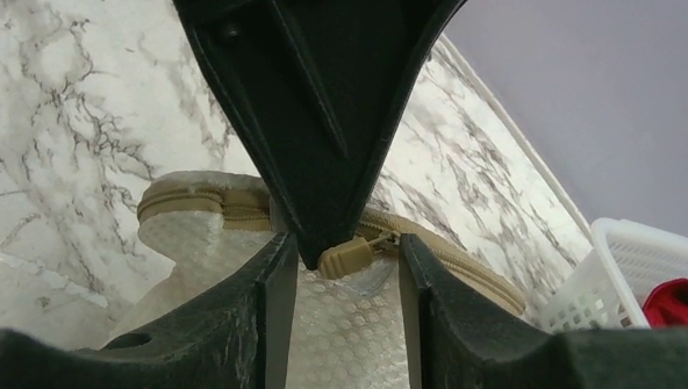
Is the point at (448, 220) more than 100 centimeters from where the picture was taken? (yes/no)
no
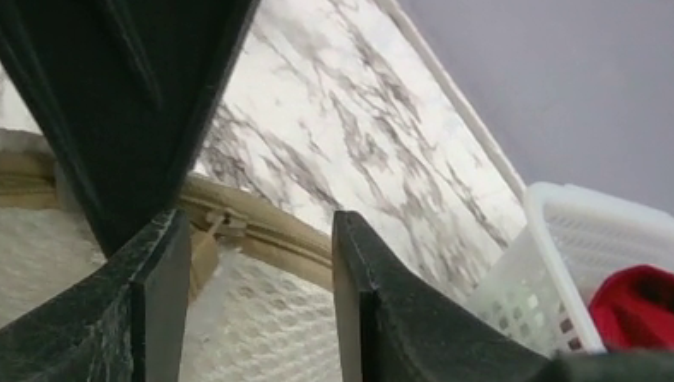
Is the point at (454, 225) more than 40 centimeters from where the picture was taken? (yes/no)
yes
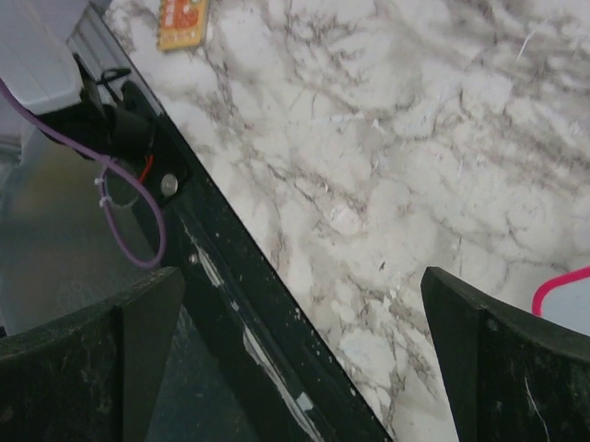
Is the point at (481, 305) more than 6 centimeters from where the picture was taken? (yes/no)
yes
